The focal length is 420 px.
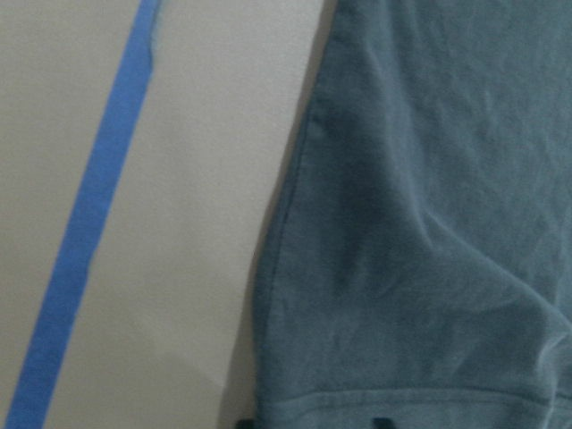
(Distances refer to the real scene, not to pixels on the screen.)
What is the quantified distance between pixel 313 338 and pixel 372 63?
109 millimetres

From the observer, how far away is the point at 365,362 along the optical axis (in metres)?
0.167

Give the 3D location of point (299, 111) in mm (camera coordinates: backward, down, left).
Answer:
(-157, -40, -5)

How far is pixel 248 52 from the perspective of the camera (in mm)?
148

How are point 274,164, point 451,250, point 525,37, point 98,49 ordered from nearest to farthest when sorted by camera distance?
point 98,49 → point 274,164 → point 451,250 → point 525,37

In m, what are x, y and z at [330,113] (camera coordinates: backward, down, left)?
(-0.158, -0.039, -0.017)

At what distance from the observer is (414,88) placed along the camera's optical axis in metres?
0.177

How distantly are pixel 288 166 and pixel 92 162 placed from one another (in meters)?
0.066

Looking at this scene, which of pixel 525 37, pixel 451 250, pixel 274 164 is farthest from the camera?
pixel 525 37

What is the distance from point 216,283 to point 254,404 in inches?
1.82

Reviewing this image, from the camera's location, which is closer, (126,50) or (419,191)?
(126,50)

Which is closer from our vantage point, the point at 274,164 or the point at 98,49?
the point at 98,49

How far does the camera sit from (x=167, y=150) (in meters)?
0.136

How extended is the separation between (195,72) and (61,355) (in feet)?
0.321

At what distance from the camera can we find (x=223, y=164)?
144 millimetres

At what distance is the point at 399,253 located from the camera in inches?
6.58

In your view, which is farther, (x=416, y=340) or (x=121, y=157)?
(x=416, y=340)

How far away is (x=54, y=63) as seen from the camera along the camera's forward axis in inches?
4.80

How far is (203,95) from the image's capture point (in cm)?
14.1

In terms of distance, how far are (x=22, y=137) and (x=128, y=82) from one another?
0.034 meters

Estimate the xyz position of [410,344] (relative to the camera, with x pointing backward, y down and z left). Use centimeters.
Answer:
(-17.6, 5.4, -5.3)

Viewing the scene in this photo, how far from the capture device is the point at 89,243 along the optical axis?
126mm

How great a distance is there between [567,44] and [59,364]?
274 millimetres
